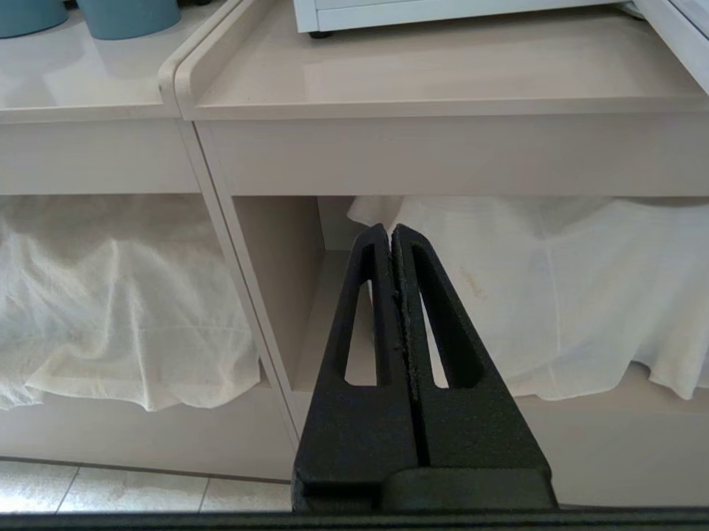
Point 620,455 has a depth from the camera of 797 mm.
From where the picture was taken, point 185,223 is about 755 mm away.
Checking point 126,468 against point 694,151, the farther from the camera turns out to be point 126,468.
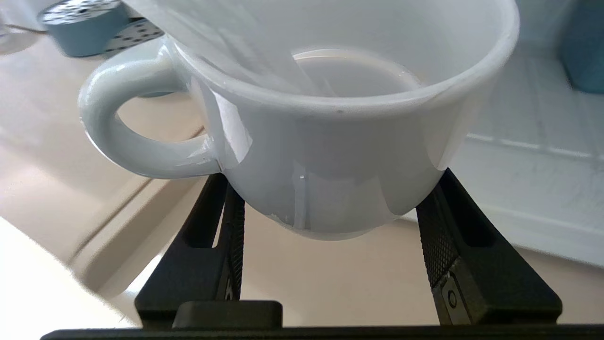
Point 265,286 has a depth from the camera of 233 mm.
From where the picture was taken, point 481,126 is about 243 mm away.
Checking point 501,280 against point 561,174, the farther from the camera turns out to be point 561,174.
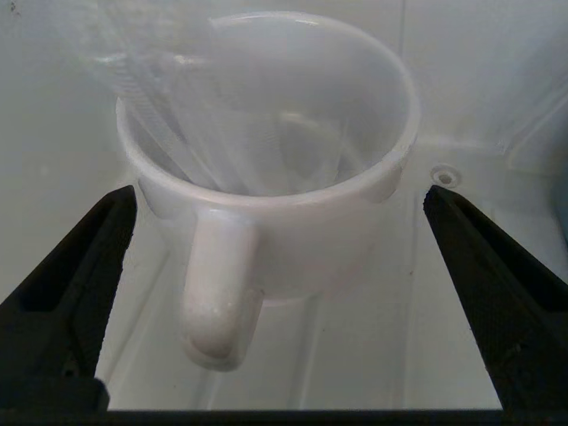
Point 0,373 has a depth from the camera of 56 mm.
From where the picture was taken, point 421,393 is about 121 mm away.
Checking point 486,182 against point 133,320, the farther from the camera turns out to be point 486,182.
